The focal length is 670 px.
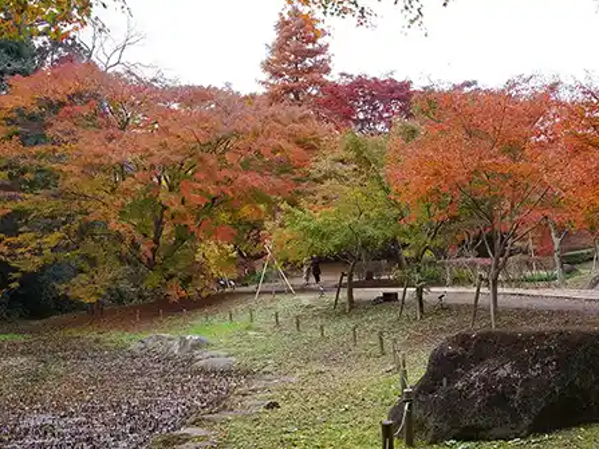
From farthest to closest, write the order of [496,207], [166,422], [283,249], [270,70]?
[270,70] → [283,249] → [496,207] → [166,422]

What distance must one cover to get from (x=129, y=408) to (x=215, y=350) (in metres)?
5.03

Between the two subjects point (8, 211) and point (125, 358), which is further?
point (8, 211)

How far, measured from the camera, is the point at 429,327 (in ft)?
46.4

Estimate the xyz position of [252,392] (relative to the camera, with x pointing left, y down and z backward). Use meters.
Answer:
(0.72, 2.56, -10.34)

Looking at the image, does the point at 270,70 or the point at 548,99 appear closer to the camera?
the point at 548,99

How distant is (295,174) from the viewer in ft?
73.6

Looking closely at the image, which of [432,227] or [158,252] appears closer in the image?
[432,227]

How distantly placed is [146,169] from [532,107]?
12.5 m

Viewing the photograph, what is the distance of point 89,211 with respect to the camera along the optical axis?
21.4 metres

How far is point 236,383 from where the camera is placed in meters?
11.2

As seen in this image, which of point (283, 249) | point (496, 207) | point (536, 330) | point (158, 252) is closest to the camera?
point (536, 330)

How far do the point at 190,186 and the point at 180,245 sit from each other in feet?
9.51

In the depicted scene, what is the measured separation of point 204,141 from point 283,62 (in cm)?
1273

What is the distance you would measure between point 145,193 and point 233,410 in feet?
43.9

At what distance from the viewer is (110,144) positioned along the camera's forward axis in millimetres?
20049

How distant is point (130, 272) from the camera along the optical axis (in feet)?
72.2

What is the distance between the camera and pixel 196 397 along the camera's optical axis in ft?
33.6

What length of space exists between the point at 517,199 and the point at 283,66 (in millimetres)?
20951

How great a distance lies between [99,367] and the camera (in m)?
13.8

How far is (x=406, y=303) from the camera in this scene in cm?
1748

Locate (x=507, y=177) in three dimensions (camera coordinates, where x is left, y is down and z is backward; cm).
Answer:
(-393, -89, -1261)

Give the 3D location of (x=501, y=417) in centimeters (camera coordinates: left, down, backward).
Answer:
(-177, 169, -584)
